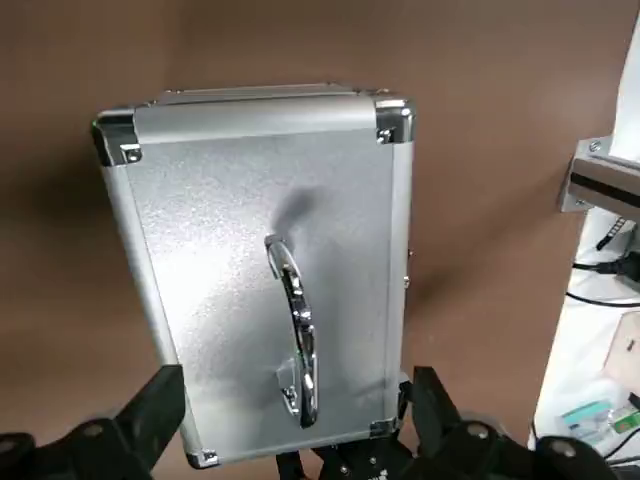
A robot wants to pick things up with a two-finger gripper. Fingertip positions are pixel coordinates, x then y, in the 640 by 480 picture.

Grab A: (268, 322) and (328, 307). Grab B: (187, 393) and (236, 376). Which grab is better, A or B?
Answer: A

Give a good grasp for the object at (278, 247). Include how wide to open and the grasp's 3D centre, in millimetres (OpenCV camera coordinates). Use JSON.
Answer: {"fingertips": [[271, 332], [327, 320]], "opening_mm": 32, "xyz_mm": [-12, 44, 214]}

